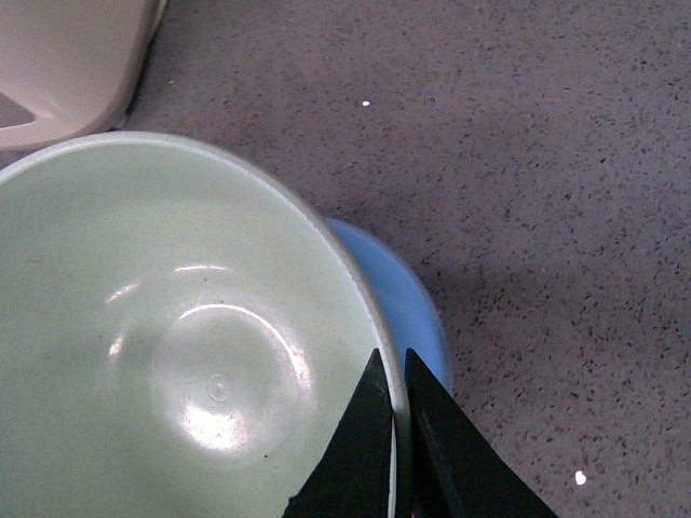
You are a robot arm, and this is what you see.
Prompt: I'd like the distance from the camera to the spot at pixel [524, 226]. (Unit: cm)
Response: Around 20.2 cm.

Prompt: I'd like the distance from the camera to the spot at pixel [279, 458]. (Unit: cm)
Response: Around 13.2 cm.

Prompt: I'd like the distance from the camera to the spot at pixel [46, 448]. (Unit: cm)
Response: Around 13.1 cm.

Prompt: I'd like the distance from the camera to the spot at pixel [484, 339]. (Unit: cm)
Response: Around 19.2 cm.

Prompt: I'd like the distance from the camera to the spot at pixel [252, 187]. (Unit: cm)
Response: Around 8.8 cm.

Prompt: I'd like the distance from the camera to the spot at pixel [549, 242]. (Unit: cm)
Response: Around 19.7 cm.

